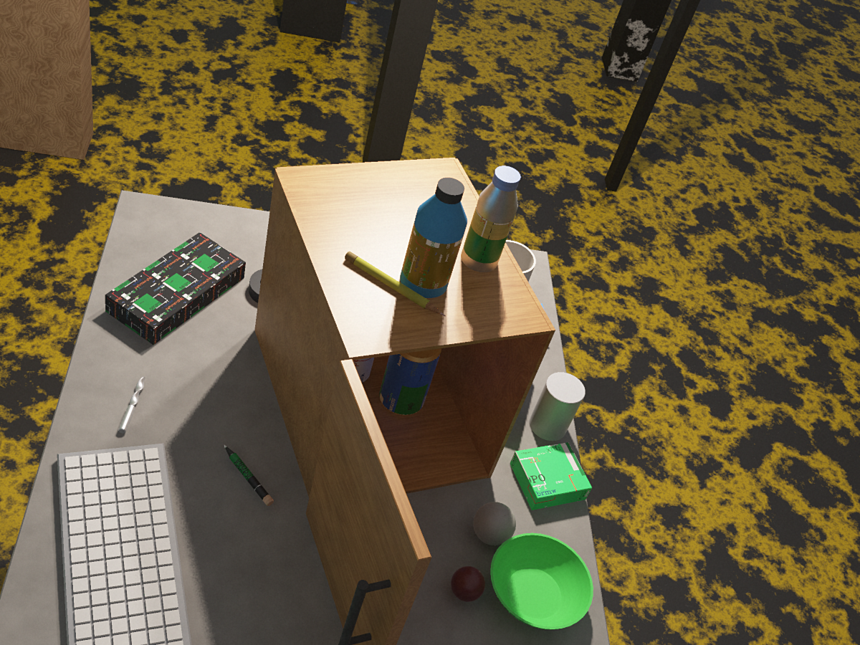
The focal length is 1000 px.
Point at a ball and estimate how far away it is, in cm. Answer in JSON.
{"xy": [467, 583], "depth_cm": 121.6}
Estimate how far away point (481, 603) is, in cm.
124.7
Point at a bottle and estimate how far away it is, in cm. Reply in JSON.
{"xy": [435, 240], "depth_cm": 110.1}
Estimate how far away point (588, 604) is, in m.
1.23
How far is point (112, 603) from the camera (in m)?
1.13
